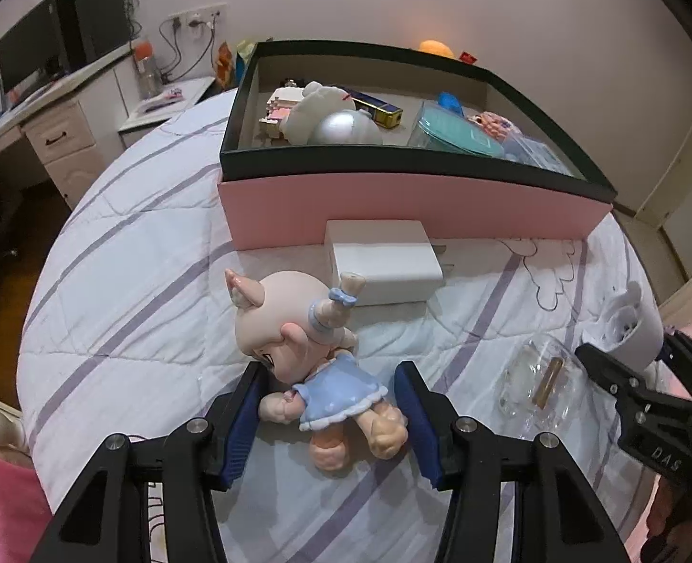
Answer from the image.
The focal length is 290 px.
Distance (the white charger block located at (383, 265), the blue dress located at (341, 392)) - 0.059 meters
the blue dress located at (341, 392) observed depth - 0.091 meters
camera range to the white charger block located at (383, 265) - 0.128 meters
closer to viewer pixel (98, 430) vs pixel (218, 204) - pixel (98, 430)
